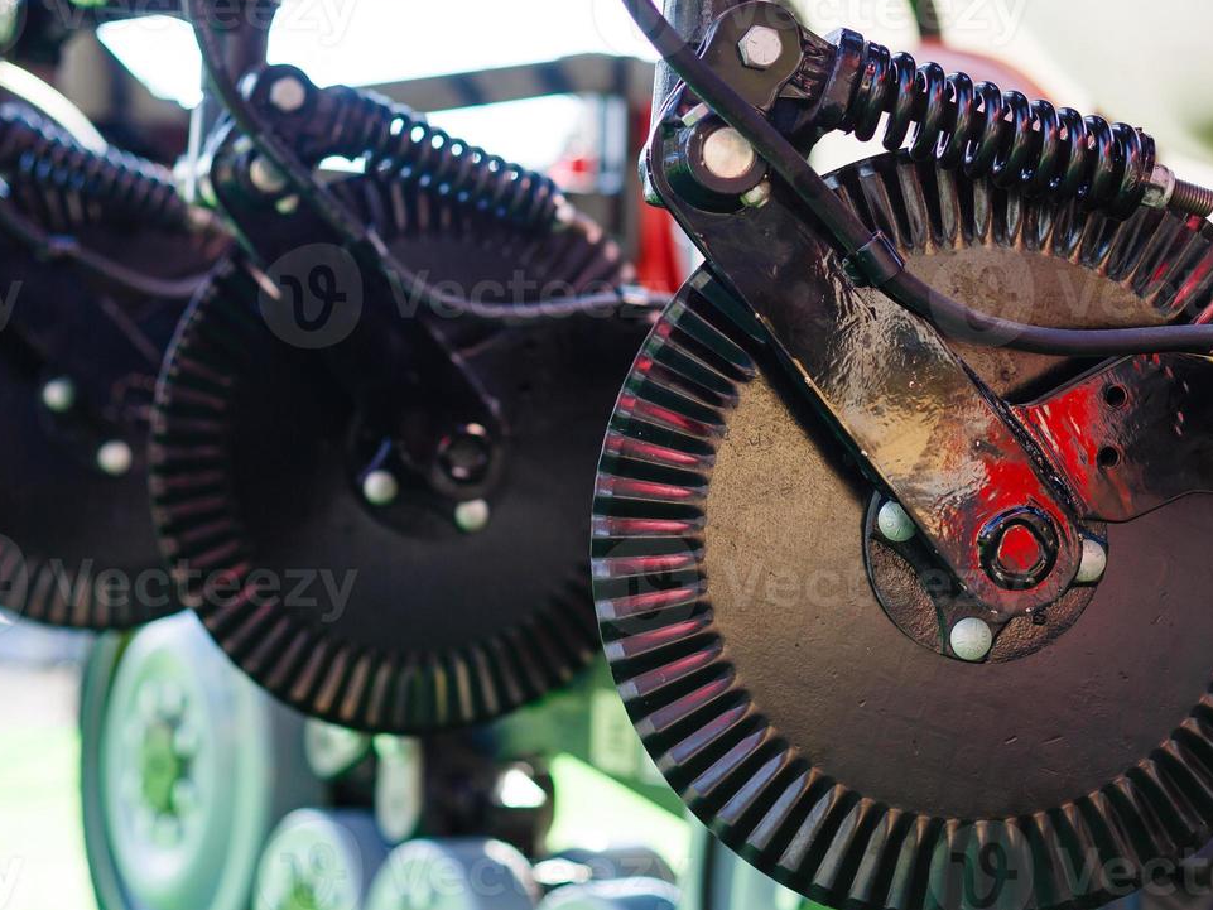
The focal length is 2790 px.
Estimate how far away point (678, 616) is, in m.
1.494
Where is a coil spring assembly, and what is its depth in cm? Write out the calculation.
Pixel: (1009, 135)
Edges: (852, 87), (1212, 202)
Size in pixels = sqrt((1212 - 852)**2 + (202 - 87)**2) = 378 px
Actual size ~ 20.4 cm
Distance = focal length * actual size / size in pixels = 2790 * 20.4 / 378 = 150.6 cm
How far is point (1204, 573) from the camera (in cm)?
154.4
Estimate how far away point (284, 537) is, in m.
2.204
